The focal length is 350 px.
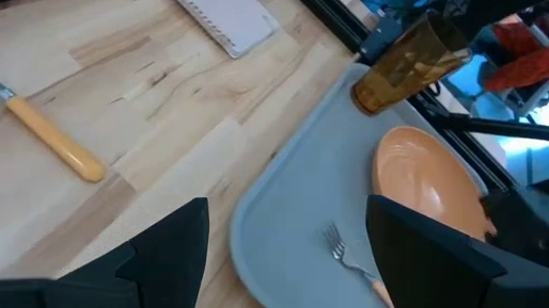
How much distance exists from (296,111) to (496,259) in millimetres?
426

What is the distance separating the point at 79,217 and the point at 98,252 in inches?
1.29

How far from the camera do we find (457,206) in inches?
22.20

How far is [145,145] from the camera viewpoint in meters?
0.34

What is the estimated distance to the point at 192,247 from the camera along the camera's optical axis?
8.5 centimetres

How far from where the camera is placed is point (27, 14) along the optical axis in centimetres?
32.8

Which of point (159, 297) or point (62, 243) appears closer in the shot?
point (159, 297)

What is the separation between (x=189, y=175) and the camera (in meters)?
0.35

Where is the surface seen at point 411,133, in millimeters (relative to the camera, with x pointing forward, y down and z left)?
(566, -33, -219)

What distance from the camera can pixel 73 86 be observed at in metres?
0.32

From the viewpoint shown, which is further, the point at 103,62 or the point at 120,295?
the point at 103,62

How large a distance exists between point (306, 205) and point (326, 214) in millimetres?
30

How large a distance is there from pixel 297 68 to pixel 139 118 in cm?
27.3

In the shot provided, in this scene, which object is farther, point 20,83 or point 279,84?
point 279,84

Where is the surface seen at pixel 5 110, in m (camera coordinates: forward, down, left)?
(0.280, -0.037, 0.229)

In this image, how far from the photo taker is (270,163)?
0.40 metres

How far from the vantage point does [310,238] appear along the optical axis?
39.6cm
